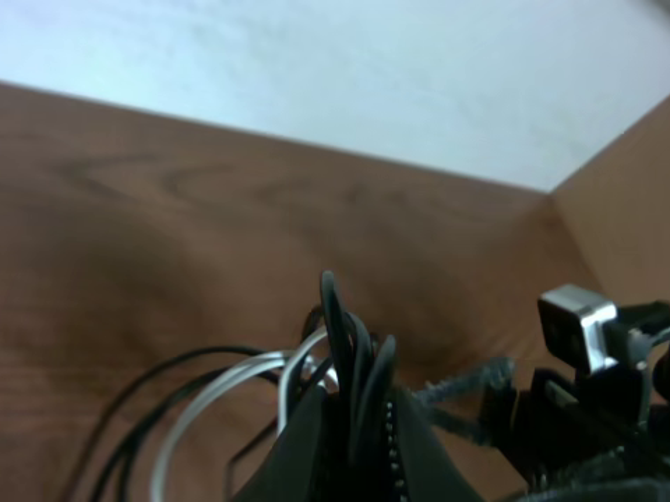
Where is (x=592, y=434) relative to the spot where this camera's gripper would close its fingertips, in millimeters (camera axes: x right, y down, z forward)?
(135, 66, 141)

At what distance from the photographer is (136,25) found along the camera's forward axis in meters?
0.446

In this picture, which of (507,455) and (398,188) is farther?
(398,188)

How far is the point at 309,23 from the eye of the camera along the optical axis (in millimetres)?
487

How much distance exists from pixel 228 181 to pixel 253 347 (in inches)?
8.00

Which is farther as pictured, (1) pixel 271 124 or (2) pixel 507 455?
(1) pixel 271 124

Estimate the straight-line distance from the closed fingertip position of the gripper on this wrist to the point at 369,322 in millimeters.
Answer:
432

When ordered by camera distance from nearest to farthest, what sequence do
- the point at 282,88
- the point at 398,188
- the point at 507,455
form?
the point at 507,455, the point at 282,88, the point at 398,188

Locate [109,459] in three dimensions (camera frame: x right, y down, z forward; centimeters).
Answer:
(-16.3, 15.1, 33.5)

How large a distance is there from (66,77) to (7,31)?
0.059m

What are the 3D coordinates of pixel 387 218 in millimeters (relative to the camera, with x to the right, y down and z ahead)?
(75, -47, 644)

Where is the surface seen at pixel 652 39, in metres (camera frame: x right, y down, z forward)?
(0.474, -0.316, 0.646)

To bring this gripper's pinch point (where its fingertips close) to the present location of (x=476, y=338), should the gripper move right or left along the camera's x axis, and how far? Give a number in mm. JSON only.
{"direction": "right", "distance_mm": 187}

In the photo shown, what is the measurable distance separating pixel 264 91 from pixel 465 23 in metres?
0.256

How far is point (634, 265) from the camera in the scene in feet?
2.679

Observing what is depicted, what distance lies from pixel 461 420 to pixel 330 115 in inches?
17.13

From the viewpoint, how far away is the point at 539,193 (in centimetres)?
94.9

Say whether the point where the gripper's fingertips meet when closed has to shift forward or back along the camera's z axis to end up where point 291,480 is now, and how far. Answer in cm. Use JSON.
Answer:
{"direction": "back", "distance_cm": 3.4}

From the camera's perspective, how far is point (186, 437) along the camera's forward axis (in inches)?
14.43

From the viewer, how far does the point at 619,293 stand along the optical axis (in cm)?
83.6

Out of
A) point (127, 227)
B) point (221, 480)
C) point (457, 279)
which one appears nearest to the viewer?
point (221, 480)

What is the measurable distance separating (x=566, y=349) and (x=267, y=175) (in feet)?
1.348

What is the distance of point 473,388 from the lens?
0.996 ft

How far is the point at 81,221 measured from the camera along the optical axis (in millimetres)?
423

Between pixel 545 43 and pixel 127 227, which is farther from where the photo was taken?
pixel 545 43

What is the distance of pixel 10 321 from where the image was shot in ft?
1.156

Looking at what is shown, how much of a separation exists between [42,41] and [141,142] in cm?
12.2
